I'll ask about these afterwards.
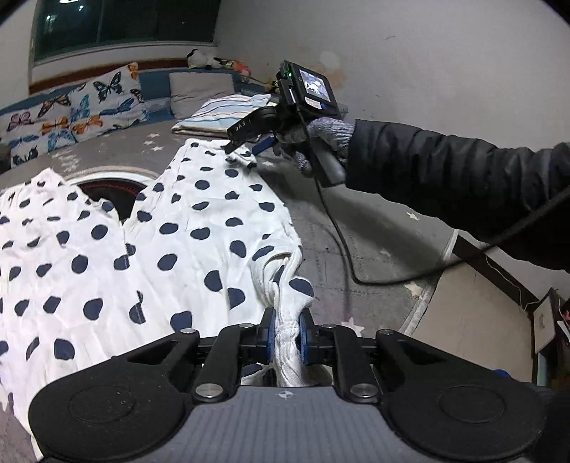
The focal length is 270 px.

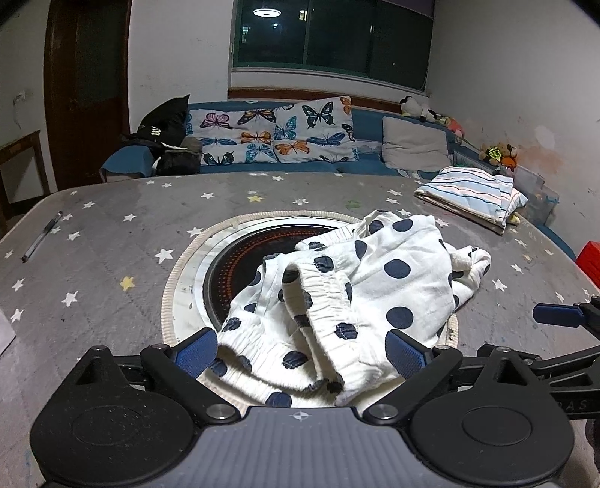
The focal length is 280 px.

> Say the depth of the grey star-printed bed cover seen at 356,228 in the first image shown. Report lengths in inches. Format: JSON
{"value_in": 13.7}
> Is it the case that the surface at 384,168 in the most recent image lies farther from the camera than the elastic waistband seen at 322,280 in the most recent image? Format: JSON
{"value": true}
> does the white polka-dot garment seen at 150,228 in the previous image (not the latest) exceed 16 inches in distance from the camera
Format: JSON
{"value": false}
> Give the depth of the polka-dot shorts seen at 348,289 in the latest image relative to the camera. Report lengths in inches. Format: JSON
{"value_in": 8.8}
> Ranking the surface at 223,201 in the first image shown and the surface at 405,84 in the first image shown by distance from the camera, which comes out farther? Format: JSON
{"value": "surface at 405,84 in the first image shown"}
